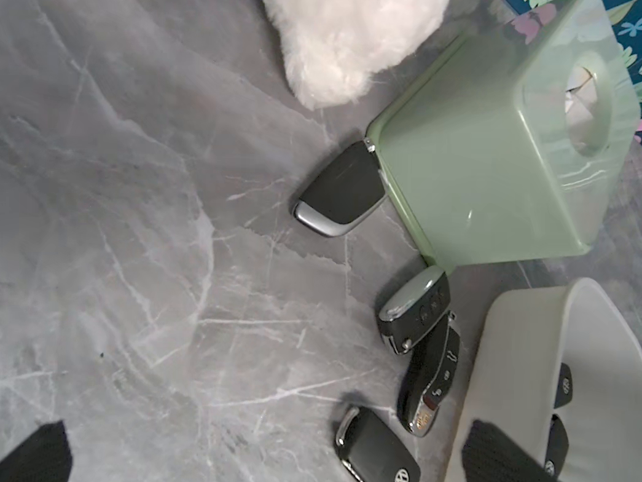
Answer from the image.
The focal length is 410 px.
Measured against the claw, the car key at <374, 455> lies right.
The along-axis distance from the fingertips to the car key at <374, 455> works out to 3.5 inches.
